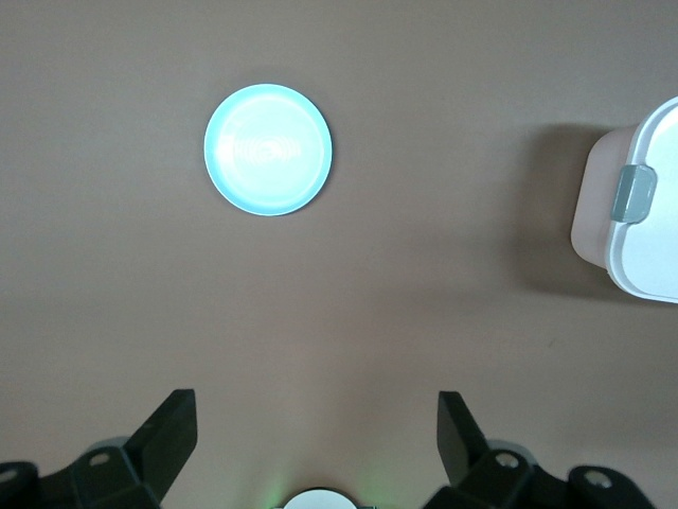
If only the right half of the picture were blacked out, would the white lid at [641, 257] be mostly blacked out too? yes
Is the pixel column number of the white lid lower than that of the image's centre column? no
